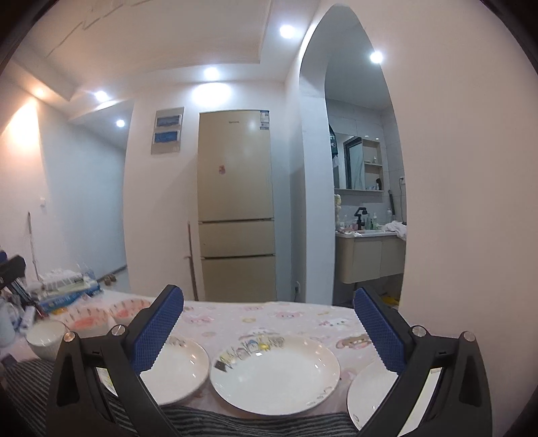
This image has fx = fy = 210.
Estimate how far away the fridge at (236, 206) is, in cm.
144.5
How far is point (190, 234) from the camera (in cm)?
159.7
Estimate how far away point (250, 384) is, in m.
0.263
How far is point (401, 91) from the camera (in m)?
0.464
